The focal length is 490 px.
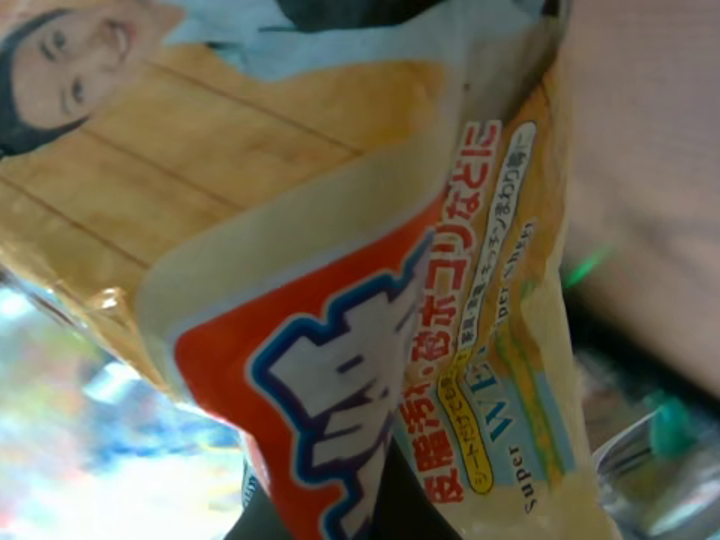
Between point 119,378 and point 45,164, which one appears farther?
point 119,378

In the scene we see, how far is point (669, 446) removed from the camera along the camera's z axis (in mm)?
435

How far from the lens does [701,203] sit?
0.745 feet

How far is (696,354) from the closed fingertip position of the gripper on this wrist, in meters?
0.336

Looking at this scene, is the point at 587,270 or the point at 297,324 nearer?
the point at 297,324

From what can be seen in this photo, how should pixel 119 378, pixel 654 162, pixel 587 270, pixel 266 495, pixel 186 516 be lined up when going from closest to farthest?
pixel 266 495 → pixel 654 162 → pixel 587 270 → pixel 119 378 → pixel 186 516

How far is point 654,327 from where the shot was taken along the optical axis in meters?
0.361

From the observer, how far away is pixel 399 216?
6.6 centimetres

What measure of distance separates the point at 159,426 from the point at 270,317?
117.3 centimetres

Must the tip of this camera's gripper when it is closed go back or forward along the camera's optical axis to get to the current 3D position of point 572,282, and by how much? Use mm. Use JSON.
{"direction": "forward", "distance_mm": 334}

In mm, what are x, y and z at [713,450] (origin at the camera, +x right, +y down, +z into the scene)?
(267, 137, 387)

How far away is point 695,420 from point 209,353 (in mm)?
428

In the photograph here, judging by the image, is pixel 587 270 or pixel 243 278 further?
pixel 587 270

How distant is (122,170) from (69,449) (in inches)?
47.39

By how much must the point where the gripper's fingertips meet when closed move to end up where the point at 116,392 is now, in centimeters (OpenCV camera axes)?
(-52.0, 23.0, 92.0)

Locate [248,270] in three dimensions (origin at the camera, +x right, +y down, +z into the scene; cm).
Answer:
(-1.4, 0.0, 6.1)

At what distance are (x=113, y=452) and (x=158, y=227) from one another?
121.1cm

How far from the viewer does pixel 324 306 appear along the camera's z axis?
0.062 meters

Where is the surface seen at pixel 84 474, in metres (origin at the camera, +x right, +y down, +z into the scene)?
(-0.625, 0.466, 1.056)

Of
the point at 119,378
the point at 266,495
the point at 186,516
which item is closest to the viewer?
the point at 266,495

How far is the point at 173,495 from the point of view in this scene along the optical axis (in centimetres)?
117.2

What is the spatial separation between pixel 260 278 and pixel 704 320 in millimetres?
322

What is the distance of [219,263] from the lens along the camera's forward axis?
0.200ft

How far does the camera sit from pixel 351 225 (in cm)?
6.3

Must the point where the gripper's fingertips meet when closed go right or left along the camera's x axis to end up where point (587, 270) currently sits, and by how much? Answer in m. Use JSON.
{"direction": "right", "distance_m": 0.181}

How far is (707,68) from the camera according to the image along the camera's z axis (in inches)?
6.86
